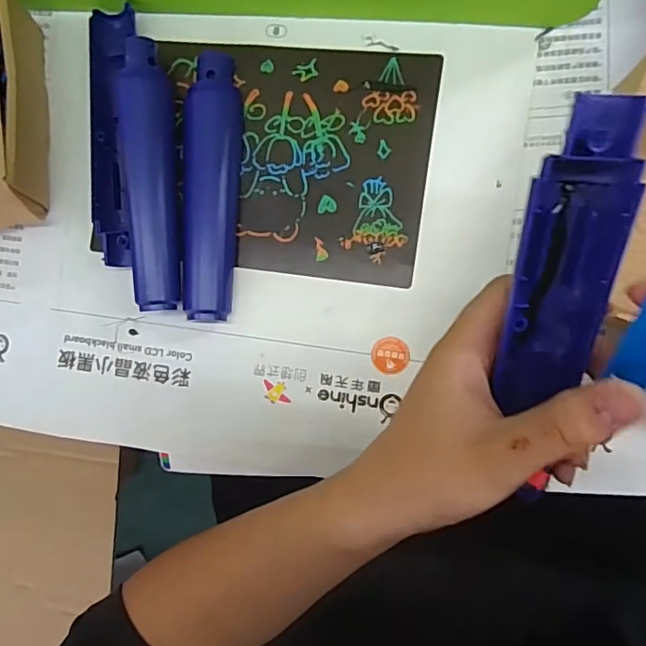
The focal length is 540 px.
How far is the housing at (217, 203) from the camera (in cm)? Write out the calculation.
Edge pixels: (213, 50), (211, 322)
Physical span ≈ 17.4 cm
Apparent span = √((213 - 211)² + (322 - 50)²) = 272 px
Distance from the camera = focal length × physical span / apparent span = 540 × 17.4 / 272 = 34.5 cm
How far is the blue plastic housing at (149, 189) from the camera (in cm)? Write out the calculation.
Edge pixels: (137, 36), (161, 311)
Physical span ≈ 17.5 cm
Apparent span = √((161 - 137)² + (311 - 36)²) = 276 px
Distance from the camera = focal length × physical span / apparent span = 540 × 17.5 / 276 = 34.2 cm
